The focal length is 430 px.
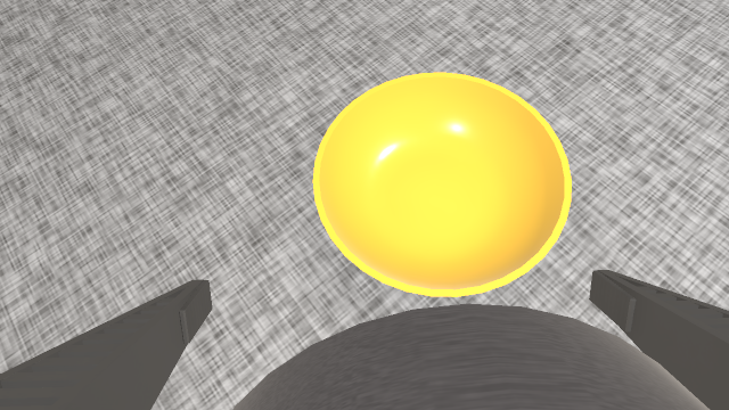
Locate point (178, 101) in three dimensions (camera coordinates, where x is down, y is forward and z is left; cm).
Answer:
(-6.4, 26.3, 11.5)

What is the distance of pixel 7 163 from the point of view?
9.96 inches

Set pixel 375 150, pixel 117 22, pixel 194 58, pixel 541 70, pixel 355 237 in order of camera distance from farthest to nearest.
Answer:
pixel 117 22 > pixel 194 58 > pixel 541 70 > pixel 375 150 > pixel 355 237

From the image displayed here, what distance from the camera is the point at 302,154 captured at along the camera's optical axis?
0.240 meters

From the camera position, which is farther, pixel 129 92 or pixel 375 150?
pixel 129 92

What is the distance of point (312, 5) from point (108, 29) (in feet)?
0.469

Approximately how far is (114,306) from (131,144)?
0.097 meters

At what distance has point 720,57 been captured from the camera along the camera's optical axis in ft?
0.808

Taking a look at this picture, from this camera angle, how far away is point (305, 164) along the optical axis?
237 mm

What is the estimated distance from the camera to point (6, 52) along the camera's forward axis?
0.293 metres

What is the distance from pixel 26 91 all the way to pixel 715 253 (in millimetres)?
403

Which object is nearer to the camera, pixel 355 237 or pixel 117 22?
pixel 355 237

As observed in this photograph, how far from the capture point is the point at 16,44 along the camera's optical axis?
0.971 ft

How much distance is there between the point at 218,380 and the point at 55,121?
0.196 m

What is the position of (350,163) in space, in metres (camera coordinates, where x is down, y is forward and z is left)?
(-0.021, 0.218, 0.007)

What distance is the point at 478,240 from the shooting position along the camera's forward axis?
0.206 m

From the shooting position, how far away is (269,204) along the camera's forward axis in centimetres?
22.8
